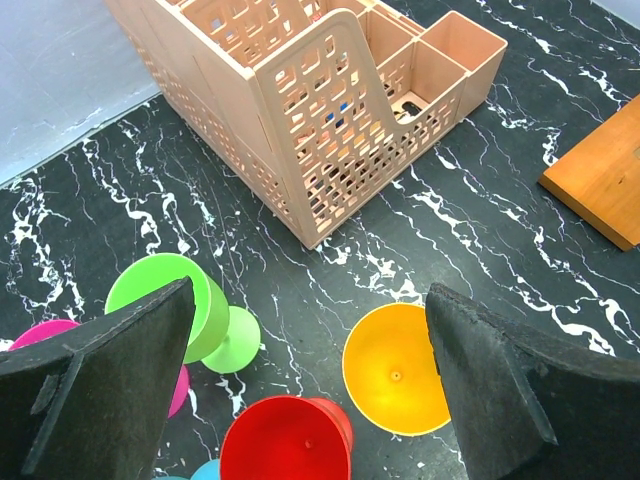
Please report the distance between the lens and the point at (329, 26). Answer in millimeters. 237 mm.
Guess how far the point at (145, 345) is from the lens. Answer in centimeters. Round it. 11 cm.
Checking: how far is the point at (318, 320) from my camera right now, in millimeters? 436 mm.
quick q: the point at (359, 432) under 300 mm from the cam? No.
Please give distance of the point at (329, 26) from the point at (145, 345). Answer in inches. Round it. 8 in.
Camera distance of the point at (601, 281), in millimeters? 414 mm.
